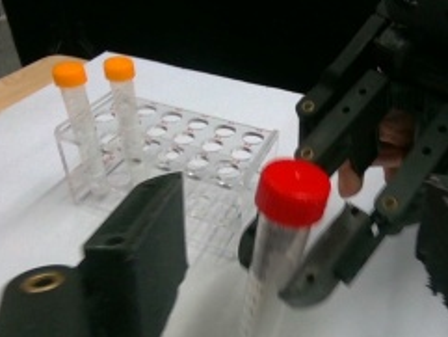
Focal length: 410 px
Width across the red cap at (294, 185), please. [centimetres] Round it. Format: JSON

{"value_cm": 2}

